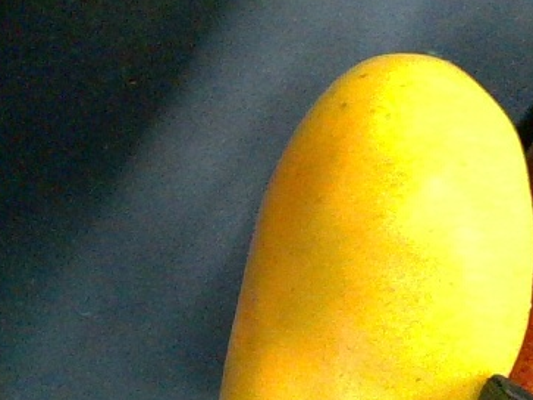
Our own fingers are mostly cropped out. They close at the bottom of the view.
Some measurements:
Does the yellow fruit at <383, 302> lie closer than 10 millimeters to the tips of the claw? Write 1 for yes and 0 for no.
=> 0
